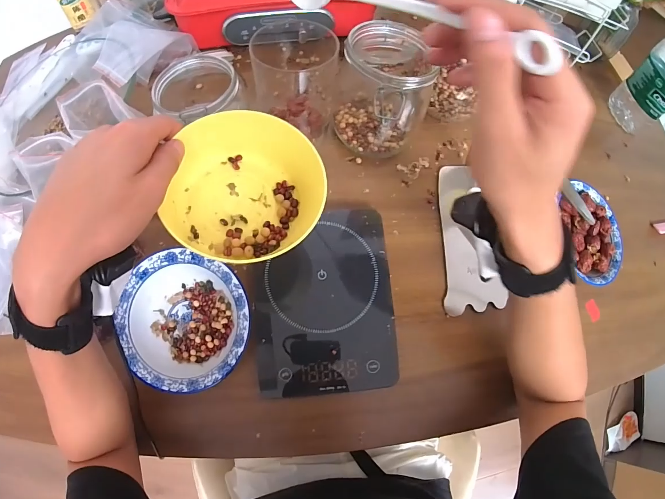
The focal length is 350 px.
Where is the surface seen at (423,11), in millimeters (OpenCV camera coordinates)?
(50, -124, 147)

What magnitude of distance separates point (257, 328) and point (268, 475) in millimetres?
241

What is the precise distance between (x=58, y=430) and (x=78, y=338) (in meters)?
0.122

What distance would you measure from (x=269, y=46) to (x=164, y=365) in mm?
468

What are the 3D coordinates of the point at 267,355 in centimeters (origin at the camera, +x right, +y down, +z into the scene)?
(-6.4, 10.6, 33.6)

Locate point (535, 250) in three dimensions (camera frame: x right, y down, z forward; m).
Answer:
(0.125, -0.003, 0.190)

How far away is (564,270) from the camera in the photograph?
198 mm

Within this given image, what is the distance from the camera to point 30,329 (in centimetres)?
14.4

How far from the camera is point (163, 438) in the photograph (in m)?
0.325

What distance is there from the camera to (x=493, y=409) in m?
0.363

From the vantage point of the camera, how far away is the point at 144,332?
12.75 inches

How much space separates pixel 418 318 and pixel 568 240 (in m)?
0.201

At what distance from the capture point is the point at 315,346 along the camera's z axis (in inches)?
13.52

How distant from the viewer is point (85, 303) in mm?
178

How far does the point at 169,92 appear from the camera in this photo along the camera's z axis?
1.467 ft

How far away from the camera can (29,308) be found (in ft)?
0.454

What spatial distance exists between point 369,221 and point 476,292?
15.4cm
